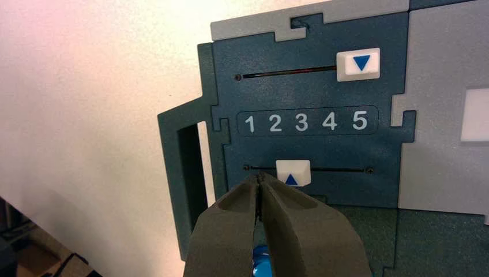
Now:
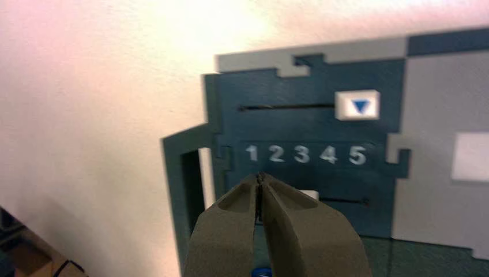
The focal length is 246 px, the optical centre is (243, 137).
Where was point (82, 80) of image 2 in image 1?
[80, 68]
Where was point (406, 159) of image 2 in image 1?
[412, 122]
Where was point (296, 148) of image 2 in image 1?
[297, 116]
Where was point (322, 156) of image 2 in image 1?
[323, 123]
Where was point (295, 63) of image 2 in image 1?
[291, 25]
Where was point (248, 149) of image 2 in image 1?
[248, 120]
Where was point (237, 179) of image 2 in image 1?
[236, 152]
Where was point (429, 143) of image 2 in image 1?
[436, 103]
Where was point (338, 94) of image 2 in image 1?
[338, 54]
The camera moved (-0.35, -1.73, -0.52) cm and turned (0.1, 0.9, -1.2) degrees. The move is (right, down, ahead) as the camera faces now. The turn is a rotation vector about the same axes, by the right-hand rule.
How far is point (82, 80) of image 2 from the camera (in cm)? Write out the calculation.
In image 1: (80, 68)
Lens distortion: small
Corrected for the turn = (80, 68) rotated by (-0.1, -0.9, 1.2) degrees = (76, 64)
Parallax in y = 64 - 80 = -16 px
Pixels from centre = 64 - 137 = -73 px
Depth = (focal length * move down - pixels from centre * move ahead) / parallax = (246 * (-1.73) - (-73) * (-0.52)) / (-16) = (-425.58 - 37.96) / (-16) = -463.54 / (-16) = 29.0 cm
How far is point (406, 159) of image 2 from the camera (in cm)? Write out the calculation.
In image 1: (412, 122)
Lens distortion: small
Corrected for the turn = (412, 122) rotated by (-0.1, -0.9, 1.2) degrees = (407, 126)
Parallax in y = 126 - 159 = -33 px
Pixels from centre = 126 - 137 = -11 px
Depth = (focal length * move down - pixels from centre * move ahead) / parallax = (246 * (-1.73) - (-11) * (-0.52)) / (-33) = (-425.58 - 5.72) / (-33) = -431.3 / (-33) = 13.1 cm
